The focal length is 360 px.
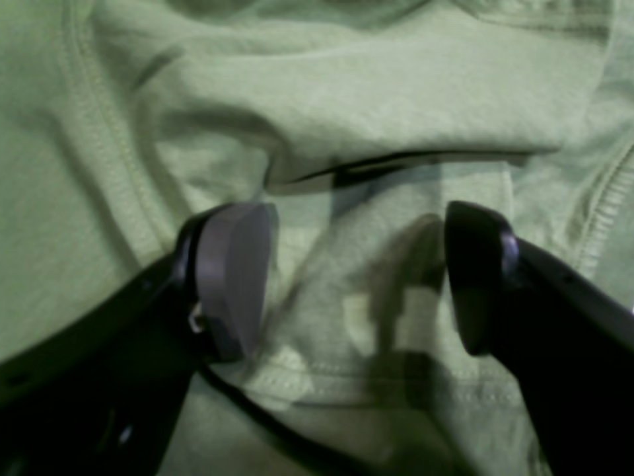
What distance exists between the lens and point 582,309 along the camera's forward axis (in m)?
0.059

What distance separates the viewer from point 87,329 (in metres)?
0.066

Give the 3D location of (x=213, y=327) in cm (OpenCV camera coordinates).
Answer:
(-2.2, 2.0, 8.2)

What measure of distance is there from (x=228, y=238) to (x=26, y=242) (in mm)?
74

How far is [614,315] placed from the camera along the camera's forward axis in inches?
2.26

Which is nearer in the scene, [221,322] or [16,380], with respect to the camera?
[16,380]

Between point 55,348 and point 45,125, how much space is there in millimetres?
84

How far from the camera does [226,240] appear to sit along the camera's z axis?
0.081m

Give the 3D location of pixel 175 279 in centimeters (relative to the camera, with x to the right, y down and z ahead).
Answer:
(-2.9, 0.9, 7.7)

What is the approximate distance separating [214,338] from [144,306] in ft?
0.062

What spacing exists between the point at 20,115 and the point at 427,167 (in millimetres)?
124

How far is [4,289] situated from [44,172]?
0.036 meters

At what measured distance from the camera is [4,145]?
0.384 feet

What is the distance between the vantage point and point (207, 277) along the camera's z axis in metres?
0.078

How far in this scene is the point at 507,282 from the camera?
0.242 feet

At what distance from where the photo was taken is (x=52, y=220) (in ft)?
0.376

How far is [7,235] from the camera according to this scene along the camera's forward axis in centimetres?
11.5

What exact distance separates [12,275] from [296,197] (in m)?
0.086

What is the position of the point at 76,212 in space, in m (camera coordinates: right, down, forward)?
(-0.071, -0.008, 0.114)
